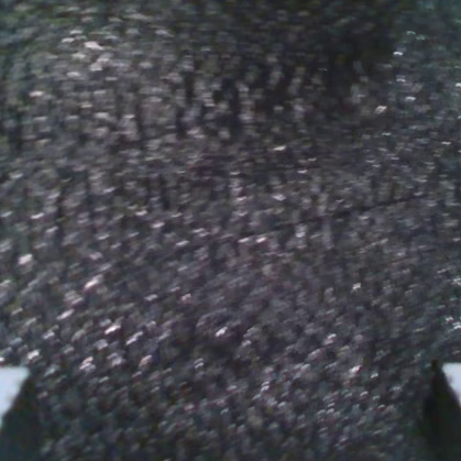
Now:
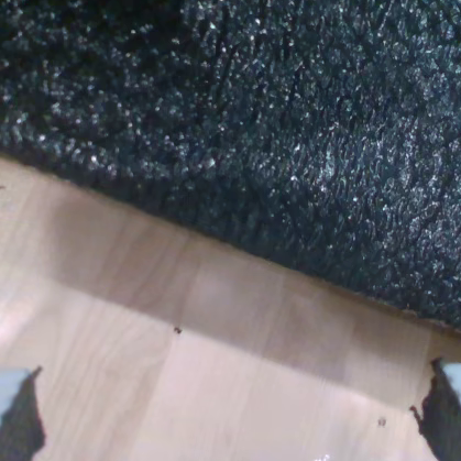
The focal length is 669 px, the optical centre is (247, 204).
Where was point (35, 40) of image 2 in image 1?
out of view
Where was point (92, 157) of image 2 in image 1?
out of view
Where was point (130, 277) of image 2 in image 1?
out of view
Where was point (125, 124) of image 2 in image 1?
out of view
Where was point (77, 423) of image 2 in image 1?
out of view
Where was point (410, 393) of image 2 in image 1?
out of view
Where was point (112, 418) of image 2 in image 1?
out of view
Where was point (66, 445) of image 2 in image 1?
out of view
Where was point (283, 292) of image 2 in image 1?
out of view
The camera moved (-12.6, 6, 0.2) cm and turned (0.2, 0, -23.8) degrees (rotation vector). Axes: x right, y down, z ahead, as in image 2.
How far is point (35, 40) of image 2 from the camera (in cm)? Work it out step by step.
Match in image 1: out of view, so can't triangulate
Depth ≈ 22.8 cm
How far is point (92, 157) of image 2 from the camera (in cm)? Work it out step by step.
Match in image 1: out of view, so can't triangulate
Depth ≈ 22.8 cm
